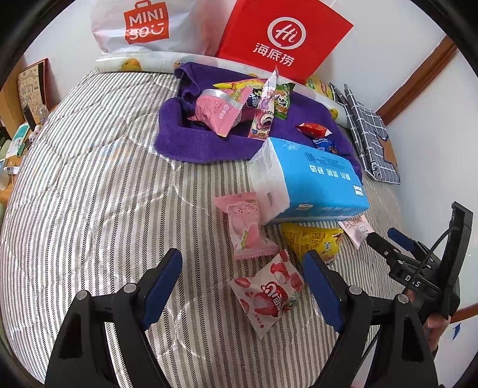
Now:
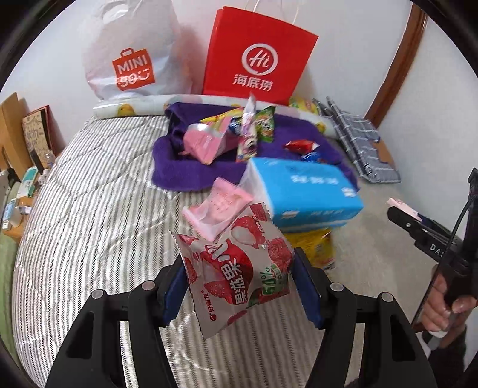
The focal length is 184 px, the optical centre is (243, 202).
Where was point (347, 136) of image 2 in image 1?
[358, 129]
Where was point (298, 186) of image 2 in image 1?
[315, 177]
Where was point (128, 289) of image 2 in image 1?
[124, 273]
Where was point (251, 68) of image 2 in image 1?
[275, 40]
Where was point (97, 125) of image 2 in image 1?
[97, 79]
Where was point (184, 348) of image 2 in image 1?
[182, 336]
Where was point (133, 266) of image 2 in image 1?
[130, 246]
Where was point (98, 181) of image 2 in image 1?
[93, 142]
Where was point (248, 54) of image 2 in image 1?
[275, 26]
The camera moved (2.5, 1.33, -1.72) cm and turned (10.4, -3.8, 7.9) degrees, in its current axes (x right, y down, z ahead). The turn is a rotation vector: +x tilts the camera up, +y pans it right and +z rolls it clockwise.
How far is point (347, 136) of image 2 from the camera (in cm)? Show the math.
Same point in image 1: (358, 129)
Lens distortion: too large to triangulate
Estimated depth ≈ 42.5 cm
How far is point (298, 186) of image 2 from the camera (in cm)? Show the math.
Same point in image 1: (315, 177)
Lens distortion: too large to triangulate
Estimated depth ≈ 19.9 cm
